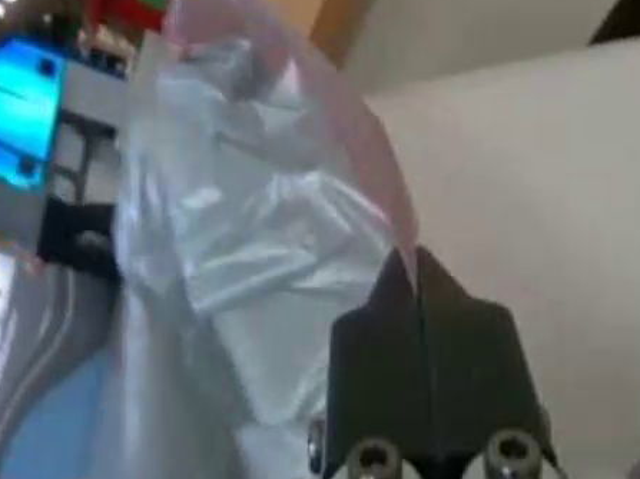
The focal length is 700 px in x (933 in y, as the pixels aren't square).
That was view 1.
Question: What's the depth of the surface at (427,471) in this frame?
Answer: 9.9 centimetres.

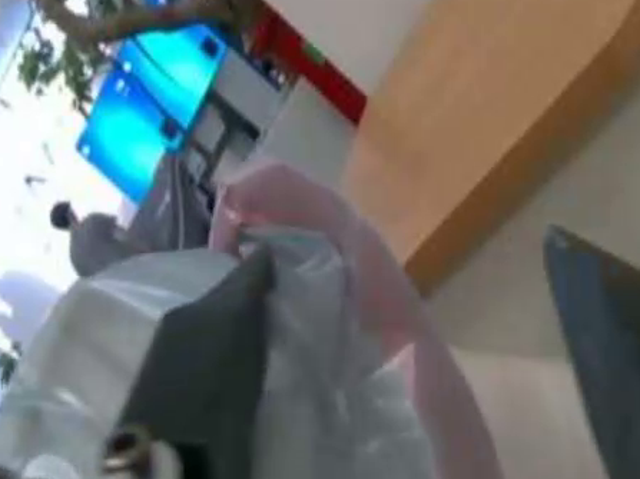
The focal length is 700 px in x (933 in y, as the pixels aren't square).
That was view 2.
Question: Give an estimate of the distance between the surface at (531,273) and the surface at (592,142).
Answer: 8.4 centimetres.

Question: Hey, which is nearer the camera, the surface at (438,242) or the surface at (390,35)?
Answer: The surface at (438,242).

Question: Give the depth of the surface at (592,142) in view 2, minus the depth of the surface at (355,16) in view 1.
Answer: -7.3 centimetres.

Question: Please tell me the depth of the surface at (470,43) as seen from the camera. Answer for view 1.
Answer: 44.3 centimetres.

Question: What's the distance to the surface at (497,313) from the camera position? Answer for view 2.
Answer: 43.8 centimetres.

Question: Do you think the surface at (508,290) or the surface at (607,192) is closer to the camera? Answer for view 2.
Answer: The surface at (607,192).

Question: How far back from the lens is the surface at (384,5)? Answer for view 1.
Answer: 41.8 centimetres.

